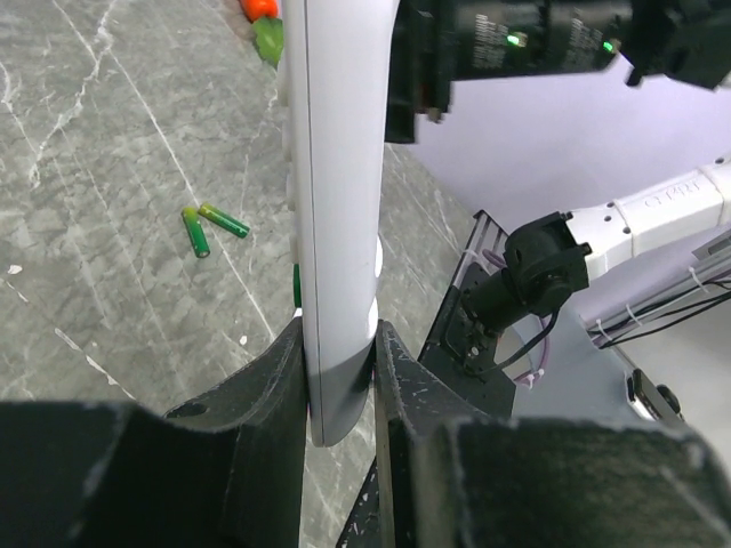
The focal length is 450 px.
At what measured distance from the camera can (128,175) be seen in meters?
0.343

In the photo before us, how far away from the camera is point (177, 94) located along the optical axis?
0.438 metres

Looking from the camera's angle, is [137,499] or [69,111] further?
[69,111]

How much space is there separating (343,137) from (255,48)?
60.7 centimetres

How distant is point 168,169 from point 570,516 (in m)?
0.402

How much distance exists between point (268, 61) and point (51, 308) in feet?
1.521

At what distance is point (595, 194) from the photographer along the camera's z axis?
71.3 centimetres

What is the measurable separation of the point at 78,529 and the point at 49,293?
0.931 feet

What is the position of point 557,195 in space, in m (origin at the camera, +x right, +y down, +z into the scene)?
(0.320, -0.134, 0.735)

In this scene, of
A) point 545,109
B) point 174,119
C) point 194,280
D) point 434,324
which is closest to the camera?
point 194,280

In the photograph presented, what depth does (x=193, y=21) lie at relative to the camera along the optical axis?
537 mm

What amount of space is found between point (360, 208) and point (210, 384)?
0.782 feet

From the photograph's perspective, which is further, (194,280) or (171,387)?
(194,280)

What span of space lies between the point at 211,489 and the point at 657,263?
2.751 ft

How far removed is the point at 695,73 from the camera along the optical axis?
27.7 centimetres

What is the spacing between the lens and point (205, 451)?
0.149 feet

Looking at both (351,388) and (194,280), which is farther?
(194,280)

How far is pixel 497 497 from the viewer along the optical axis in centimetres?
2.9

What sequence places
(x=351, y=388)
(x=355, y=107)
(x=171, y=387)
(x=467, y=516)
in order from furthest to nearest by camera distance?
(x=171, y=387), (x=351, y=388), (x=355, y=107), (x=467, y=516)

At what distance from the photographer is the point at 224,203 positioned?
393mm

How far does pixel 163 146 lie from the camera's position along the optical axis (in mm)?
385

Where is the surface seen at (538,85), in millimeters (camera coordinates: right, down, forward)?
(263, -289, 667)

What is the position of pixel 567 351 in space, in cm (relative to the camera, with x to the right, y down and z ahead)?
(31.2, 11.4, 68.4)
